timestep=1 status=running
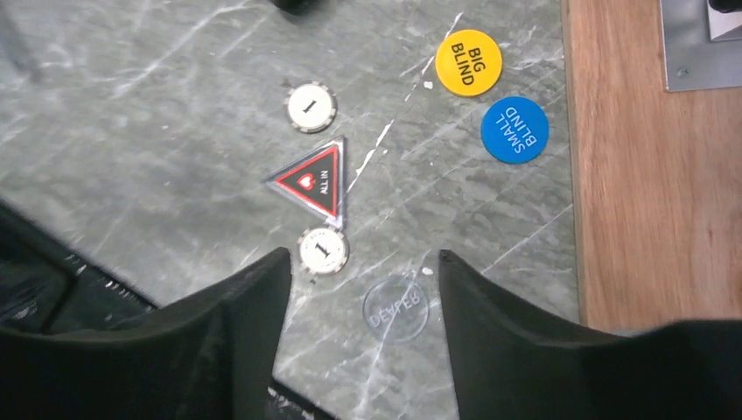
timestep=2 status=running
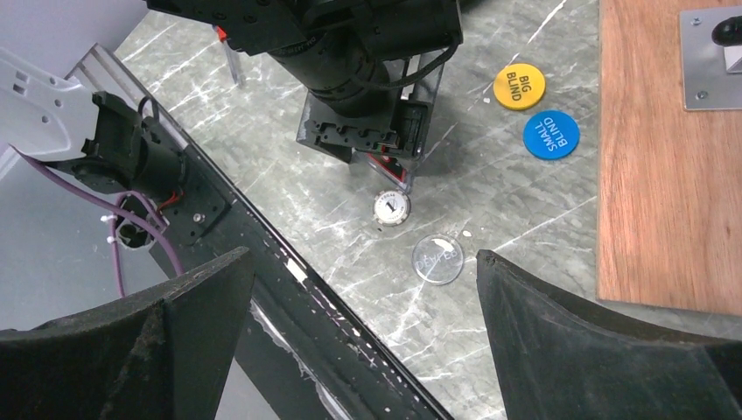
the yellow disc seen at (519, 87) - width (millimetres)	51
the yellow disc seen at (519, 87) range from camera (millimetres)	385
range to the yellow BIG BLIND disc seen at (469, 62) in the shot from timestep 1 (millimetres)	285
